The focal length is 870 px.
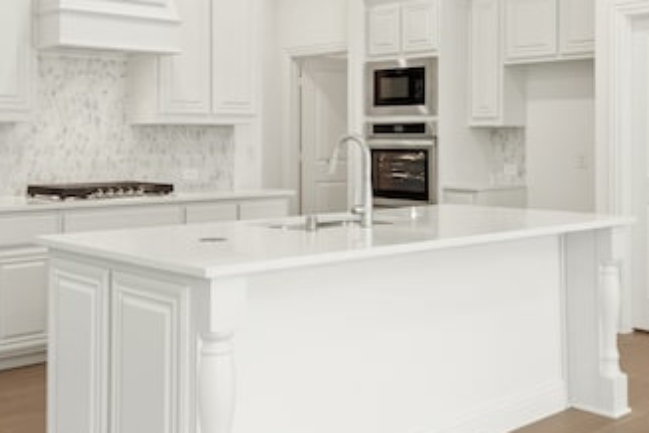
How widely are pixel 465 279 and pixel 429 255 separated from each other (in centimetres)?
25

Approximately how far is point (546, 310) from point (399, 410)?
1005 millimetres

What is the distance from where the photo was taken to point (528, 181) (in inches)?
269

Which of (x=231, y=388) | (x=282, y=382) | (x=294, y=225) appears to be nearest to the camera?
(x=231, y=388)

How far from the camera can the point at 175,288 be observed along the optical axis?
2.48 m

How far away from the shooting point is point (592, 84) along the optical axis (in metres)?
6.34

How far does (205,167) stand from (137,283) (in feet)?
11.6

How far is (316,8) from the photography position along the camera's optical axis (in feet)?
25.6

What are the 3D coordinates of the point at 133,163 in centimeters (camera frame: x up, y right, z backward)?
(34, -124, -565)

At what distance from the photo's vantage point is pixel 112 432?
9.09 feet

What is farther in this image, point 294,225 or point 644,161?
point 644,161

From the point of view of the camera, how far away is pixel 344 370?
3055 mm

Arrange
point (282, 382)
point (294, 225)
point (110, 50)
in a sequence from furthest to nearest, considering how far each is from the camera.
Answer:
point (110, 50) > point (294, 225) > point (282, 382)

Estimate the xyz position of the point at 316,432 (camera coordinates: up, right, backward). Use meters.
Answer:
(-0.71, -0.03, -2.98)

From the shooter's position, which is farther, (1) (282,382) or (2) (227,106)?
(2) (227,106)

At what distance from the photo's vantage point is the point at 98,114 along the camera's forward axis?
5.42 m

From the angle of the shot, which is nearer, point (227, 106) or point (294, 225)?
point (294, 225)

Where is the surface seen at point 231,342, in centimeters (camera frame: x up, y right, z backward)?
(-35, -26, -245)

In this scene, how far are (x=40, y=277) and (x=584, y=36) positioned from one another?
3902mm

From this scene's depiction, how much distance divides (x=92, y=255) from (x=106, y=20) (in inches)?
98.3

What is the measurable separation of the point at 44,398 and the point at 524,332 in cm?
221

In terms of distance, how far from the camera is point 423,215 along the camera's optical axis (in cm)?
388

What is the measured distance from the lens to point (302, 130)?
8.07 metres
